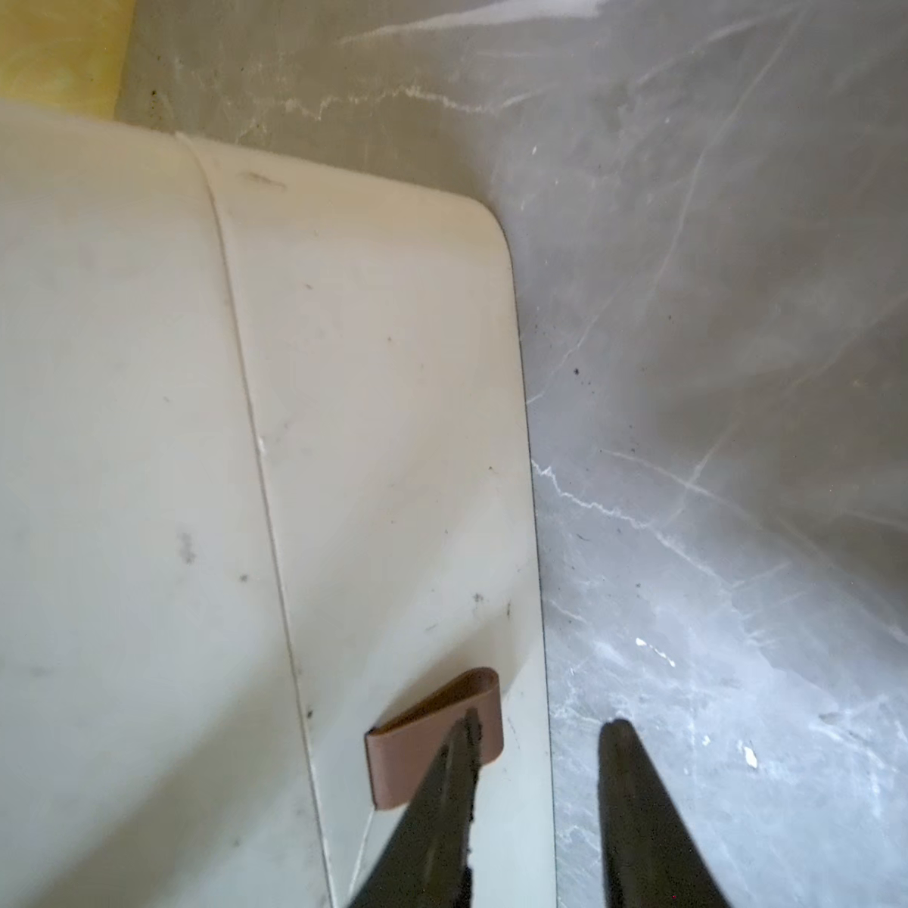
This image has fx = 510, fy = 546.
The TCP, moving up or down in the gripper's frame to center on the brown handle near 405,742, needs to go 21 millimetres down.
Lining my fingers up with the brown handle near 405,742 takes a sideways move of 29 millimetres to the left.
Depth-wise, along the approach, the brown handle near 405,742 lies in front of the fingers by 16 millimetres.
